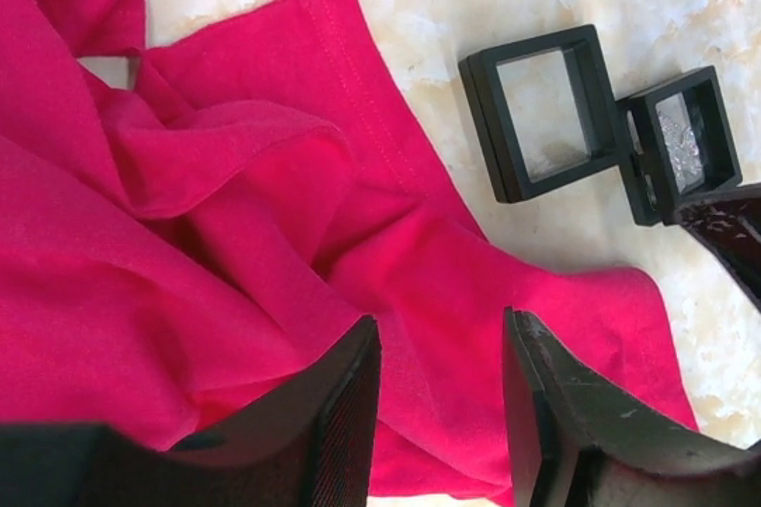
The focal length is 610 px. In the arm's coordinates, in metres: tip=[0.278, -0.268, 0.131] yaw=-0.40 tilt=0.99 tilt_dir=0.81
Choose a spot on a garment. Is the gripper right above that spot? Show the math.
Garment: at (121, 247)
Where the gripper would land: (315, 300)
Gap right in the picture ≈ -0.071 m
Gap up in the picture ≈ 0.020 m
Picture right, in the arm's axes = (cos(yaw), sin(yaw)) = (cos(-0.40), sin(-0.40)) = (0.921, -0.389)
Picture up, in the arm's axes = (-sin(yaw), cos(yaw)) = (0.389, 0.921)
Move = gap right * picture right + gap up * picture up = -0.071 * (0.921, -0.389) + 0.020 * (0.389, 0.921) = (-0.058, 0.046) m
Target = tip + move = (0.278, -0.268) + (-0.058, 0.046) = (0.220, -0.222) m
Length of the move = sqrt((-0.058)^2 + 0.046^2) = 0.074 m
Lined up (within 0.02 m)? 0.074 >= 0.02, so no
